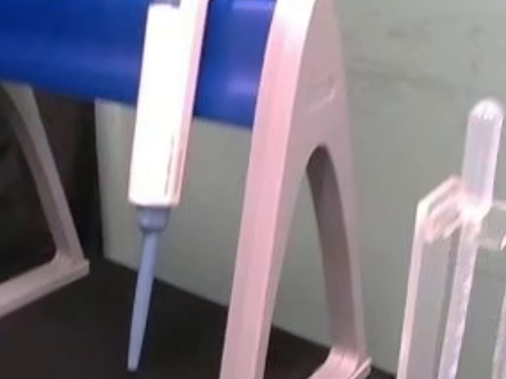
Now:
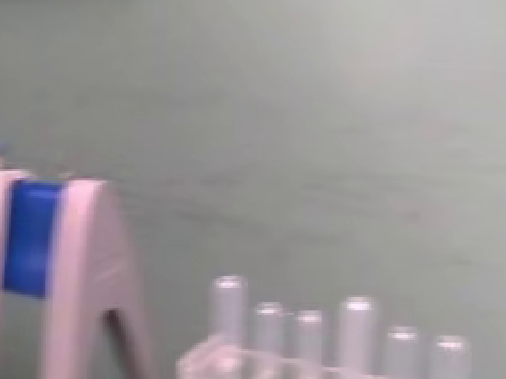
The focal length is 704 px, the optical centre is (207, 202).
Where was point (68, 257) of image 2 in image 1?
[280, 77]
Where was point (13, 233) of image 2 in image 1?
[211, 53]
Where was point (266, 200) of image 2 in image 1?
[460, 57]
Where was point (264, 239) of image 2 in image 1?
[453, 102]
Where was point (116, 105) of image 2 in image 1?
out of view
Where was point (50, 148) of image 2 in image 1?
hidden
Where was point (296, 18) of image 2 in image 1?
out of view
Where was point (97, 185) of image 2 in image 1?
out of view
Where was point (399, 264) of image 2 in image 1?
out of view
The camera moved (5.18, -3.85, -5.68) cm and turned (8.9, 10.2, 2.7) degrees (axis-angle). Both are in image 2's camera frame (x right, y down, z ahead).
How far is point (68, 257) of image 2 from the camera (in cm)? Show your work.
In image 1: (280, 77)
Lens distortion: small
With the camera's turn undone = (280, 77) rotated by (-8.9, -10.2, -2.7) degrees = (151, 188)
Shift in x = 151 − 68 = 83 px
Pixels from centre = 151 − 207 = -56 px
Depth = (focal length × move right − pixels from centre × move ahead) / shift = (704 × 5.18 − (-56) × (-5.68)) / 83 = (3646.72 − 318.08) / 83 = 3328.64 / 83 = 40.1 cm
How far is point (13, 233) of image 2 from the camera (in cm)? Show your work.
In image 1: (211, 53)
Lens distortion: small
With the camera's turn undone = (211, 53) rotated by (-8.9, -10.2, -2.7) degrees = (81, 166)
Shift in x = 81 − 13 = 68 px
Pixels from centre = 81 − 207 = -126 px
Depth = (focal length × move right − pixels from centre × move ahead) / shift = (704 × 5.18 − (-126) × (-5.68)) / 68 = (3646.72 − 715.68) / 68 = 2931.04 / 68 = 43.1 cm
